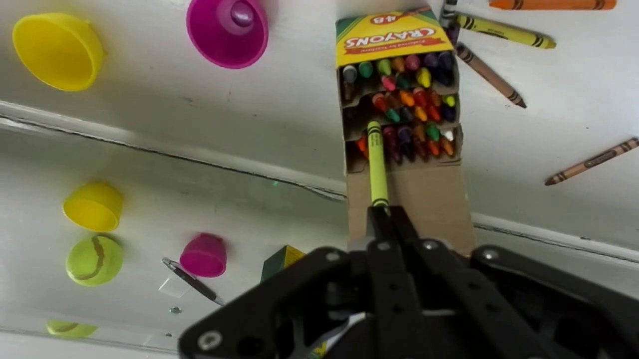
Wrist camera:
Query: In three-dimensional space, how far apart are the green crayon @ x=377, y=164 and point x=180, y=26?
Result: Looks like 8.4 inches.
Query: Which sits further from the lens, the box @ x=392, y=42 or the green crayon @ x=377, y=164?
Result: That would be the box.
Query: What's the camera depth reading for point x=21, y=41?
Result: 10.9 inches or so.
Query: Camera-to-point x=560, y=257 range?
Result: Approximately 19.0 inches.
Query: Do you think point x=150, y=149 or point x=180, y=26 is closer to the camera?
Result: That's point x=180, y=26.
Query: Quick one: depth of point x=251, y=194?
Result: Approximately 16.6 inches.
